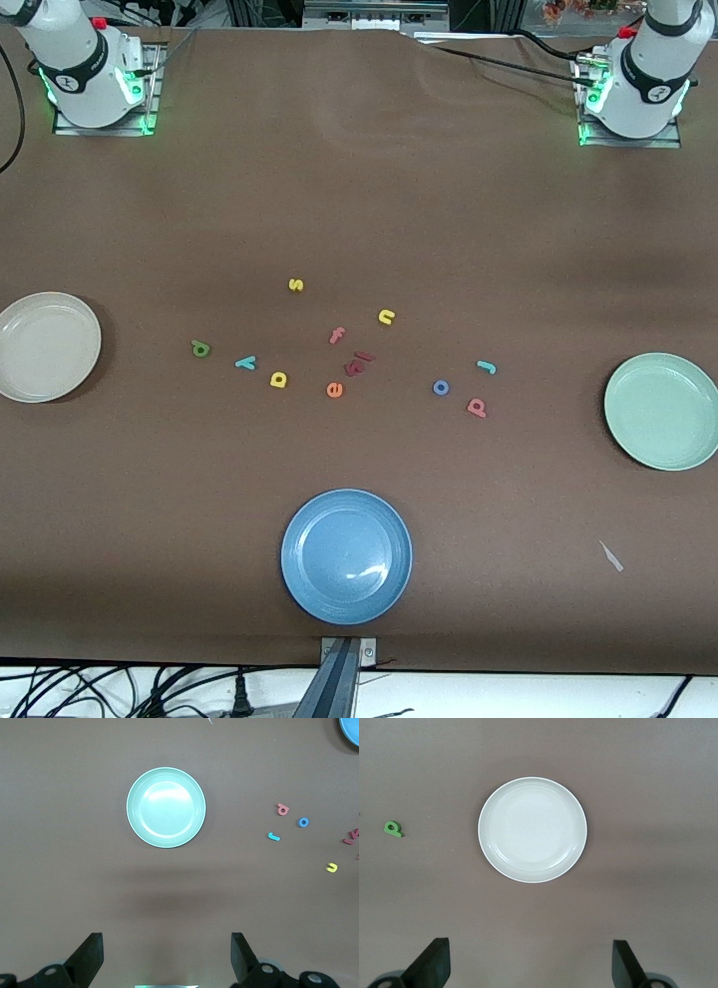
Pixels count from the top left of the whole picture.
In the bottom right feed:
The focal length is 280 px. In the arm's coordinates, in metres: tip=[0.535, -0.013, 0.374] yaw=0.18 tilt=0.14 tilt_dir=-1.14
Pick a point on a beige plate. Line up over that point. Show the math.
Beige plate: pixel (531, 829)
Going straight down, the gripper lands at: (536, 828)
Offset right in the image ≈ -0.010 m
Offset up in the image ≈ -0.002 m
Image right, in the arm's axes = (cos(yaw), sin(yaw)) = (cos(0.18), sin(0.18)) = (0.984, 0.179)
Image up, in the arm's axes = (-sin(yaw), cos(yaw)) = (-0.179, 0.984)
Move = offset right · image right + offset up · image up = -0.010 · (0.984, 0.179) + (-0.002) · (-0.179, 0.984) = (-0.009, -0.004) m
Goal = tip + move = (0.535, -0.013) + (-0.009, -0.004) = (0.526, -0.017) m
Length of the move = √((-0.009)² + (-0.004)²) = 0.010 m
Already lined up (within 0.02 m)? 0.010 < 0.02, so yes
